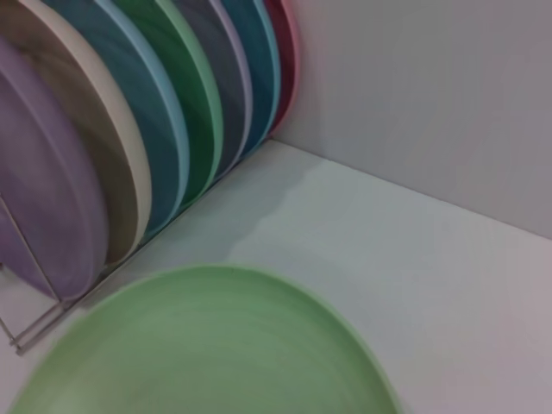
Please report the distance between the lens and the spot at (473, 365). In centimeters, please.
32.2 cm
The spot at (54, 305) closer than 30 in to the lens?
yes
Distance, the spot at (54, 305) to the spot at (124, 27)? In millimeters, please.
197 mm
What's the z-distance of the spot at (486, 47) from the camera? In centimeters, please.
34.3 cm
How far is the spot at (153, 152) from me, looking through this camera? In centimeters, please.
33.8 cm
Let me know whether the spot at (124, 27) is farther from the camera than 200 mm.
yes
